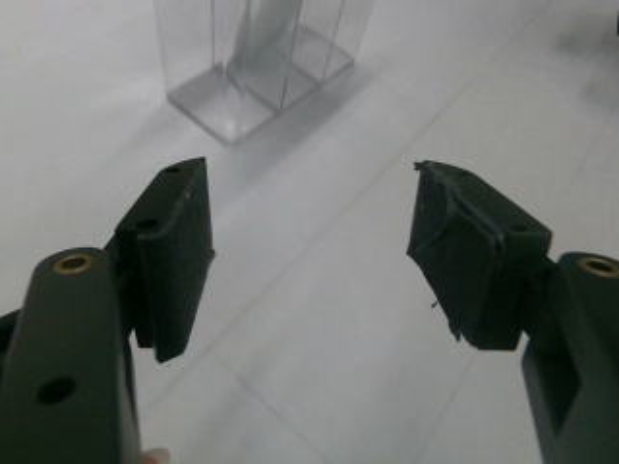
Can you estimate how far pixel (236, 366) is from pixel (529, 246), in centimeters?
13.2

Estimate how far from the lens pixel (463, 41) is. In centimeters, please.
33.8

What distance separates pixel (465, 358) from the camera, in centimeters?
19.6

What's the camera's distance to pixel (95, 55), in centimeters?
25.9

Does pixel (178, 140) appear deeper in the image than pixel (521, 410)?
Yep.

